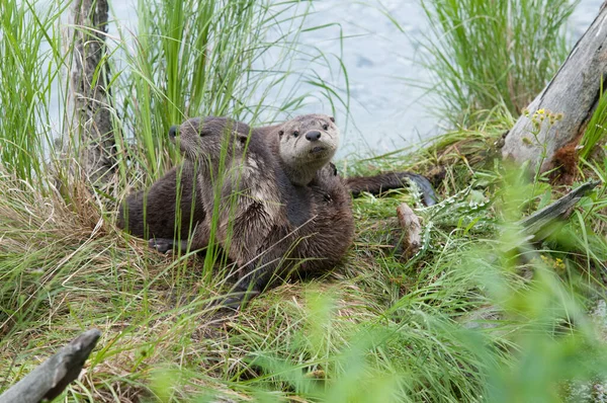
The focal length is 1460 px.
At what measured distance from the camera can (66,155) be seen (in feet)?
21.8

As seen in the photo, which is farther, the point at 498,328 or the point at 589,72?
the point at 589,72

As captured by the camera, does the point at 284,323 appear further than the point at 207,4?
No

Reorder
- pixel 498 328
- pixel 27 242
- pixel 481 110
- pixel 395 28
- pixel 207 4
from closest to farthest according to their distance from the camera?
pixel 498 328 → pixel 27 242 → pixel 207 4 → pixel 481 110 → pixel 395 28

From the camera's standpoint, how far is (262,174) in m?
6.14

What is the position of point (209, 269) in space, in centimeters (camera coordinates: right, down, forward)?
(-37, 27, 579)

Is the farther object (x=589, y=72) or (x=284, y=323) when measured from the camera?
(x=589, y=72)

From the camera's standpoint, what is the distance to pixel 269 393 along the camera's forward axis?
341cm

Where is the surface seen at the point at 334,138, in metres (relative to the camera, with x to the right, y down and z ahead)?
(0.14, -0.28, 6.48)

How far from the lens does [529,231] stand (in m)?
6.13

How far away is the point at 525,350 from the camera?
6.59ft

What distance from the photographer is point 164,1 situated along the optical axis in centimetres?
723

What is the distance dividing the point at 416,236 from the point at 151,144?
1359 millimetres

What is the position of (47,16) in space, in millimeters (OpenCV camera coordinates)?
(-1117, -804, 6379)

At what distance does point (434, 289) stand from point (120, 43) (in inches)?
72.2

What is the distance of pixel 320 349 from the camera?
493 cm

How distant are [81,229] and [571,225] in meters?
2.12

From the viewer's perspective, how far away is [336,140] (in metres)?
6.51

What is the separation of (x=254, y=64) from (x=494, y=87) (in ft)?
6.18

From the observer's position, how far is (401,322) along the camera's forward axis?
196 inches

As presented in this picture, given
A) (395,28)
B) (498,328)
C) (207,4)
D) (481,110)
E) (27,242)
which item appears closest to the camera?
(498,328)

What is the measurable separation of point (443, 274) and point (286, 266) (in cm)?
74

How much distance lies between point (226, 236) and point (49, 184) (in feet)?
2.75
